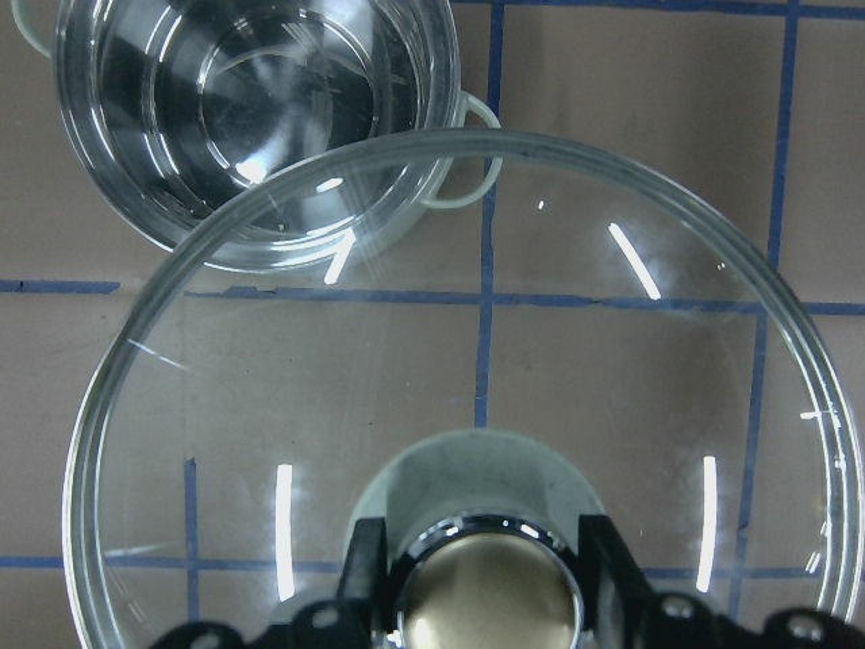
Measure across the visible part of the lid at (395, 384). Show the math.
Real span ≈ 23.3 cm
Edges: (88, 394), (832, 370)
Span in pixels = sqrt((832 - 88)^2 + (394 - 370)^2) = 744 px
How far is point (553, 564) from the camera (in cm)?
13.8
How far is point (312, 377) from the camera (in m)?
0.526
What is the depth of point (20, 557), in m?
0.543
